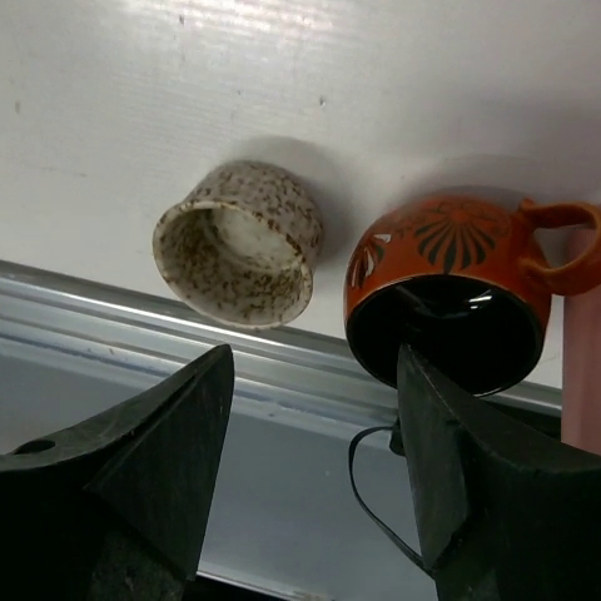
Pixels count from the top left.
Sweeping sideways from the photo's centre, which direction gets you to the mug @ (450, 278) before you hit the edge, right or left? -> right
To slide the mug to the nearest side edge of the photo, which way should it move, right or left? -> right
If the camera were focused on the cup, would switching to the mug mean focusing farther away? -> no
